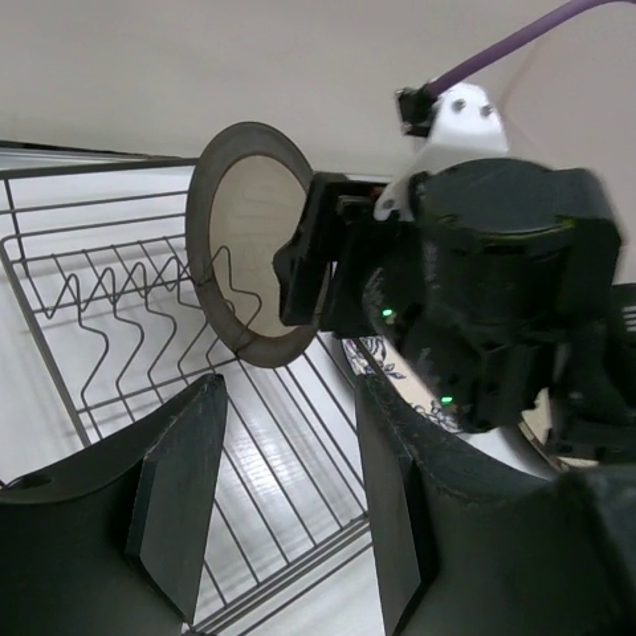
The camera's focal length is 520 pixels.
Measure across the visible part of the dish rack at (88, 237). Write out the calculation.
True size ≈ 42.7 cm
Opposite edges: (69, 166), (323, 579)
Apparent size = sqrt((323 - 69)^2 + (579 - 166)^2) = 485 px
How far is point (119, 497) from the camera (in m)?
0.068
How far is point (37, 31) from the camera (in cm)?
53.0
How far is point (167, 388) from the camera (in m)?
0.487
